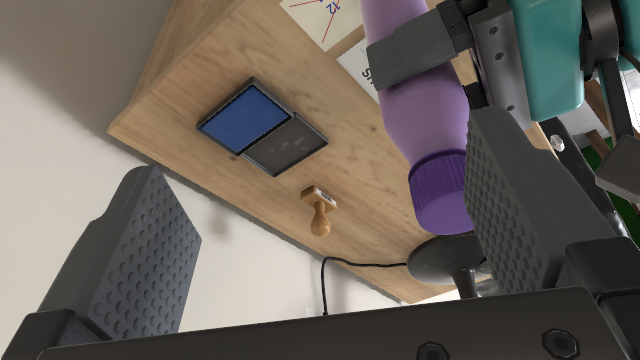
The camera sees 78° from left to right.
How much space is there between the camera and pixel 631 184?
184 mm

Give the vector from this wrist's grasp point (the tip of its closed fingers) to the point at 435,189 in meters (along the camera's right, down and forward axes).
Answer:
(0.058, 0.004, 0.068)

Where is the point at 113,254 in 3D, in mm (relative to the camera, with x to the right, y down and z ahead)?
(-51, 18, 98)

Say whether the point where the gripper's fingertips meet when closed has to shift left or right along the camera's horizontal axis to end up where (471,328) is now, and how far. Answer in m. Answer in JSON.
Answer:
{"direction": "right", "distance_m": 0.024}

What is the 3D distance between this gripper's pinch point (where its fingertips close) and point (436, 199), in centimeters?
8.7

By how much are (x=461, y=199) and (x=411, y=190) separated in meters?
0.031

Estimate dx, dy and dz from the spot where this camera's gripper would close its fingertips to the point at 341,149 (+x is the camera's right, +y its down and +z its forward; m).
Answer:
(0.032, -0.045, 0.443)

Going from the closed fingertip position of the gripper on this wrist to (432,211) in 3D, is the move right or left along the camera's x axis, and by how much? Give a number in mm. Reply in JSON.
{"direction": "right", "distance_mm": 58}

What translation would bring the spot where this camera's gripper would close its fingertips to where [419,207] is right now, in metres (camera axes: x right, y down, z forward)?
(0.052, 0.013, 0.074)

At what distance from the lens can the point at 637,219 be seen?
1.681m

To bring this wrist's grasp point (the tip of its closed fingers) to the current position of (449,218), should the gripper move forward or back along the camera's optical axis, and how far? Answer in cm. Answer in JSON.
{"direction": "forward", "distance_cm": 7.8}

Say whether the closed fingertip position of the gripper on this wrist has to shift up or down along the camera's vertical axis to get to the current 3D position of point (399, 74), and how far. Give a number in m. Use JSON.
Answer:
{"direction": "up", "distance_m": 0.065}

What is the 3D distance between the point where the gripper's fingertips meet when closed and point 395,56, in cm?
14.4

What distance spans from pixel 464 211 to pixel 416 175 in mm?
31

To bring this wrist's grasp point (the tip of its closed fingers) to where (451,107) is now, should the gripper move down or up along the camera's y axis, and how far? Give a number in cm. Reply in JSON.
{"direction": "up", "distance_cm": 4.3}

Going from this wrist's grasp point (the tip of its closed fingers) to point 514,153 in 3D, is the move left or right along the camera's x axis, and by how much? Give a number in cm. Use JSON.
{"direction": "right", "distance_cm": 4.7}

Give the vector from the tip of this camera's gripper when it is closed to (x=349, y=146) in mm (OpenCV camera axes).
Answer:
(43, -49, 439)

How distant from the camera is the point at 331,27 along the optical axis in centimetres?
43.0

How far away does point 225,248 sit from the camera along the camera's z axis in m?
0.635

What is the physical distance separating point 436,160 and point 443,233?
0.138 feet
